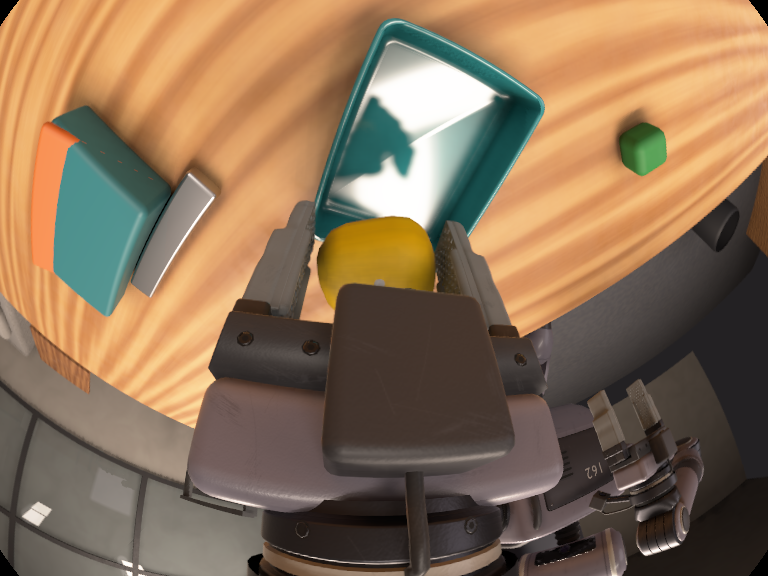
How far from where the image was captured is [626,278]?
1.397 m

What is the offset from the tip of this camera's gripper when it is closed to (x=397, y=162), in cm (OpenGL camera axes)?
(1.3, 6.0, -3.7)

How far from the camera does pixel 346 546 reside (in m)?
0.033

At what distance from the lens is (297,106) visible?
0.524 ft

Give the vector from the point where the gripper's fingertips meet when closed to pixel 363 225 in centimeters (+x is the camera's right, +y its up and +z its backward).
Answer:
(-0.7, -0.2, 2.2)

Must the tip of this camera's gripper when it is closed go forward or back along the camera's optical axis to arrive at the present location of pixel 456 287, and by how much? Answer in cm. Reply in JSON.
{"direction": "back", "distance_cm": 2.9}

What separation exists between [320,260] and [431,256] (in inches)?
2.07

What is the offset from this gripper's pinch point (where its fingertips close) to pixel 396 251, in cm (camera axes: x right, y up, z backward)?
(0.9, -1.6, 3.5)

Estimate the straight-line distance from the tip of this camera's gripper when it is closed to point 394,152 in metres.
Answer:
0.074

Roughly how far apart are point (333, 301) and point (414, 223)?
55mm

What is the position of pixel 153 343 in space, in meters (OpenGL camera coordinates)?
(-0.363, -0.087, -0.331)

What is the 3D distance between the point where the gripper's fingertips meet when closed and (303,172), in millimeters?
90

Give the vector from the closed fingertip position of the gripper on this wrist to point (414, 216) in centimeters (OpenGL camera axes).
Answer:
(2.8, 2.7, -7.0)

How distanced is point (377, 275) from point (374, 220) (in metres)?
0.032

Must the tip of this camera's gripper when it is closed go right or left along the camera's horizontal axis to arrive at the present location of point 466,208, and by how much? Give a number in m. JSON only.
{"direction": "right", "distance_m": 0.065}

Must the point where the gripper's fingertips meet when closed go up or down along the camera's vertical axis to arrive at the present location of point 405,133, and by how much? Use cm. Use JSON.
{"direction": "up", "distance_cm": 7.7}

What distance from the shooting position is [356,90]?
0.122 metres

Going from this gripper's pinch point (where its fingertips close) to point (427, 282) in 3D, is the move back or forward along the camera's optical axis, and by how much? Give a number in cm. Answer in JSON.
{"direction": "back", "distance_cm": 2.3}

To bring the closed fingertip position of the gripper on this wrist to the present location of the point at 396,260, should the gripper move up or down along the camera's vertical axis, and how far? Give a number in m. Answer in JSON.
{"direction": "down", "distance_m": 0.020}

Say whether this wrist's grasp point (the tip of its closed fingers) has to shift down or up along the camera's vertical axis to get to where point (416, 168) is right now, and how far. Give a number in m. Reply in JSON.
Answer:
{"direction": "up", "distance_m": 0.057}
